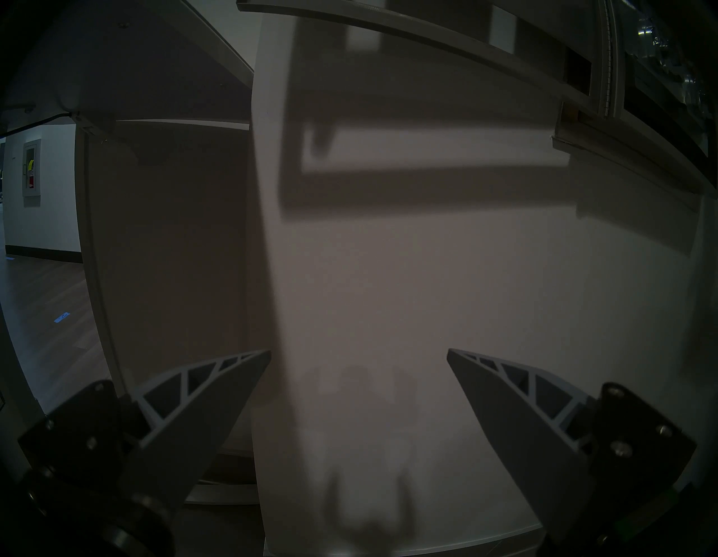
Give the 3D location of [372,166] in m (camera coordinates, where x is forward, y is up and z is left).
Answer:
(0.230, 0.098, -0.012)

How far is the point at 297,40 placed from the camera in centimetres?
19.7

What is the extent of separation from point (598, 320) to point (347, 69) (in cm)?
39.1

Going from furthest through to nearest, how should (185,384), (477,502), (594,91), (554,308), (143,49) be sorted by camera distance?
(477,502), (554,308), (594,91), (143,49), (185,384)

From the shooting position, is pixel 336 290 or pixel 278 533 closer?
pixel 336 290

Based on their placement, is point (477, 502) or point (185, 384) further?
point (477, 502)

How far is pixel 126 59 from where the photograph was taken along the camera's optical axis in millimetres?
146

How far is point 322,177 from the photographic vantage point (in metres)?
0.230

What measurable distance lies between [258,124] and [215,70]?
5.3 cm

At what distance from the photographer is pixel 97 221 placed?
0.365 metres

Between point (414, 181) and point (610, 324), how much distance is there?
0.318 metres

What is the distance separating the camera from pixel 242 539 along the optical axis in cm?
34.1

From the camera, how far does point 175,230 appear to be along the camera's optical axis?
385 mm

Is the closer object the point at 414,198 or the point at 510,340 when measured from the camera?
the point at 414,198

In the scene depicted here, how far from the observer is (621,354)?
320 mm

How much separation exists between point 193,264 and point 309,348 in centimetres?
26.7

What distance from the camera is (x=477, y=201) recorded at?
0.245 m

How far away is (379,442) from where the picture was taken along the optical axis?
0.981ft

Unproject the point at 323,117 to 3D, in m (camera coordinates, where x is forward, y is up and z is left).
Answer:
(0.217, 0.135, 0.029)

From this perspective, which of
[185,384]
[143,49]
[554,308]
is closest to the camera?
[185,384]

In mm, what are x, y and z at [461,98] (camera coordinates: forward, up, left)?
(220, 158, -90)

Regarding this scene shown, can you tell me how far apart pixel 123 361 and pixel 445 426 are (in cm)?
55.3

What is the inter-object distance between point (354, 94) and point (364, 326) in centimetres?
20.6
